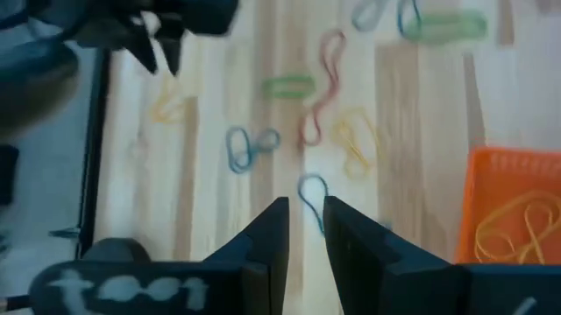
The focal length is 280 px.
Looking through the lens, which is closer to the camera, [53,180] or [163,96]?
[163,96]

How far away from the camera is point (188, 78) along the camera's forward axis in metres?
0.458

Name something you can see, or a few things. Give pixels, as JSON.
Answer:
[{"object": "tan band", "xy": [514, 229]}]

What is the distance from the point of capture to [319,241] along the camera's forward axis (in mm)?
340

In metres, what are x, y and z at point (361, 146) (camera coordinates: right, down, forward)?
(0.093, -0.016, 0.332)

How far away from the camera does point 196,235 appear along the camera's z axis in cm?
41.6

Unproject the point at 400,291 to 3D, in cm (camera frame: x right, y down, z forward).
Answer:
(2.2, 2.5, 5.3)

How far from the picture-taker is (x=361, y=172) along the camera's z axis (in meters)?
0.329

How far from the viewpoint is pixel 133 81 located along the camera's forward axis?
1.678ft

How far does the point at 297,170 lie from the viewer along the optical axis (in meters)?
0.362

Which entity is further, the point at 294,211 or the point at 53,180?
the point at 53,180

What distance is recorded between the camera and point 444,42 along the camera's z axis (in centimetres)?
30.8

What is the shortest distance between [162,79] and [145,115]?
0.068 meters

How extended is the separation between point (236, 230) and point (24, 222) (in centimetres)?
52.3

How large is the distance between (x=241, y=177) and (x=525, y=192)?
31.4cm

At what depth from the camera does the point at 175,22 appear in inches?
10.53

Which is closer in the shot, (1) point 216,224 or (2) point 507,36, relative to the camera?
(2) point 507,36

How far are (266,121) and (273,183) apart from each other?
86mm
